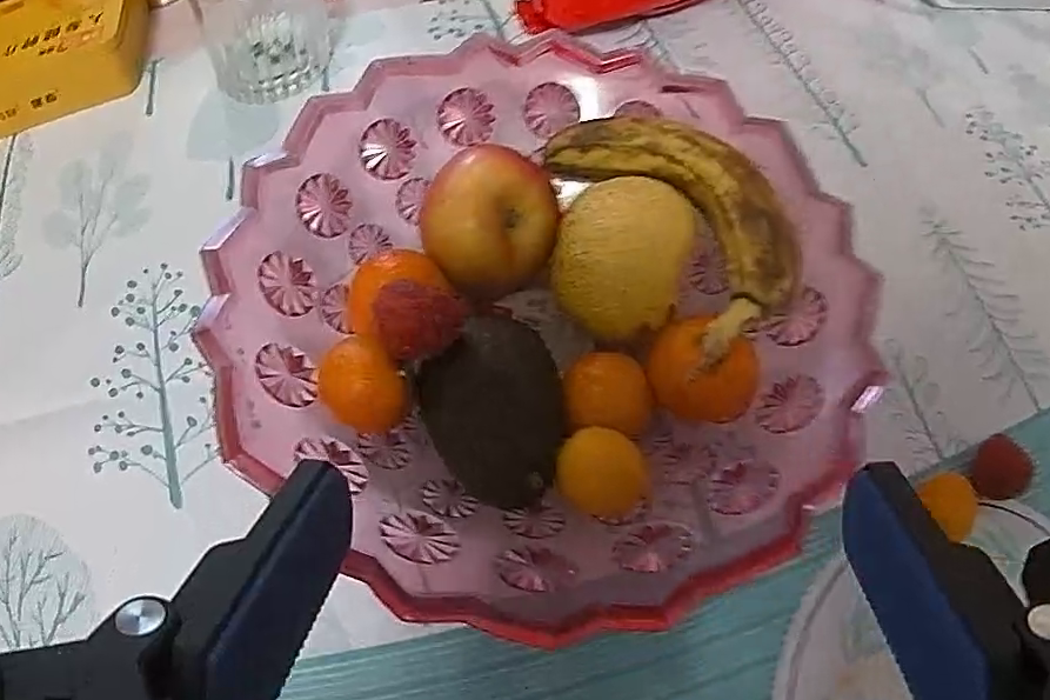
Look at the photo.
**Question:** Not the length, the width: how wide is the dark avocado seen at (490, 398)? A rough figure will do.
**Answer:** Approximately 2 inches

**Question:** farther from camera: the apple seen at (490, 212) or the dark red fruit seen at (419, 318)?
**Answer:** The apple

**Question:** Would the dark red fruit seen at (419, 318) go between two walls 3 inches apart? (yes/no)
**Answer:** Yes

